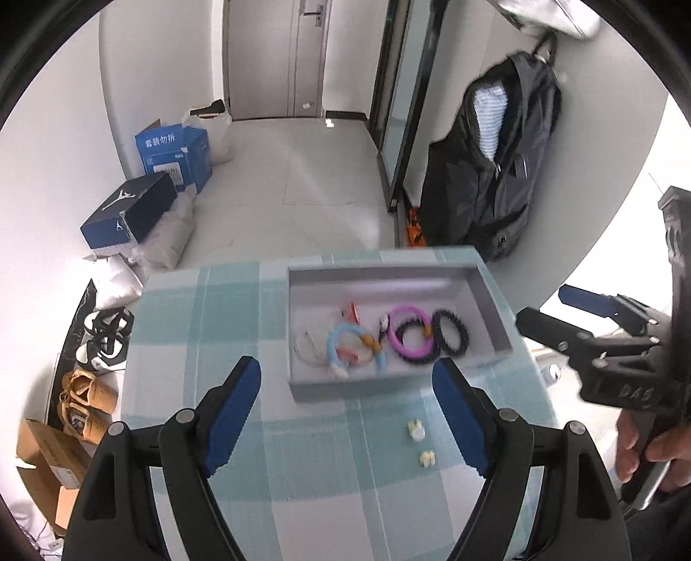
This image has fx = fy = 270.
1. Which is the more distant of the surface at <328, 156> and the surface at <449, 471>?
surface at <328, 156>
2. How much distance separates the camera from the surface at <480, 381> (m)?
0.233
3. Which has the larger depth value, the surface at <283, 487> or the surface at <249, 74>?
surface at <249, 74>
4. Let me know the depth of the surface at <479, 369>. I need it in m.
0.201
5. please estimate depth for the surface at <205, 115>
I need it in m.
0.983
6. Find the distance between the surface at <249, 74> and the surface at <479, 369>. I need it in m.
2.465
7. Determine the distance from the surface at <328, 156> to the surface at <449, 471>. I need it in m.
1.576
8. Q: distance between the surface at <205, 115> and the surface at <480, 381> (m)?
1.501
